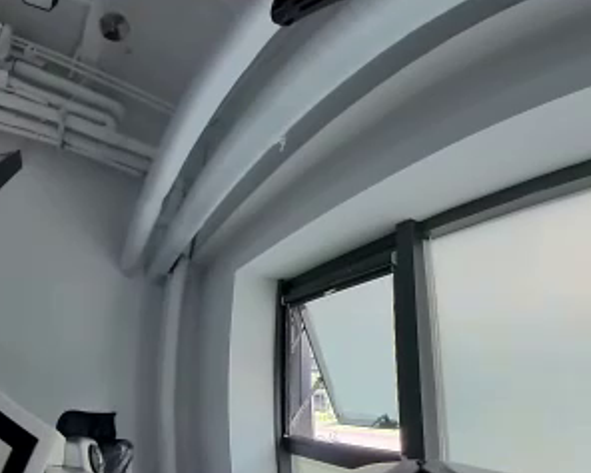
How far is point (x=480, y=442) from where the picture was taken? About 64 centimeters
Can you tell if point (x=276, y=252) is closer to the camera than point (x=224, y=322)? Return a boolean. True
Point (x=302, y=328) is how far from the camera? About 164 centimeters
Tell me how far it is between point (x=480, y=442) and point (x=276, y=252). About 109 centimeters
